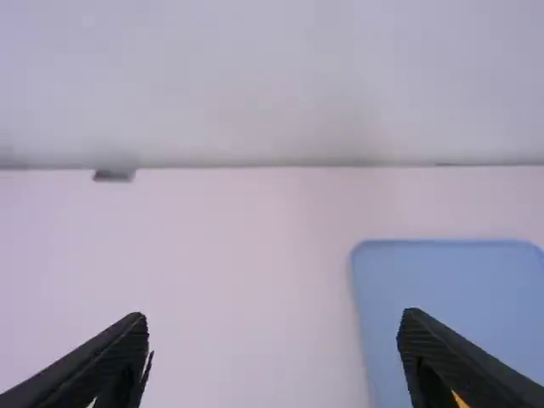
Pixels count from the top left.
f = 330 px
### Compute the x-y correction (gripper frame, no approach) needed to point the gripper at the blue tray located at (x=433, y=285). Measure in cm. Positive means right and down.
[20.3, 20.0]

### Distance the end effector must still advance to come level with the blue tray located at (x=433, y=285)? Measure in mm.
268

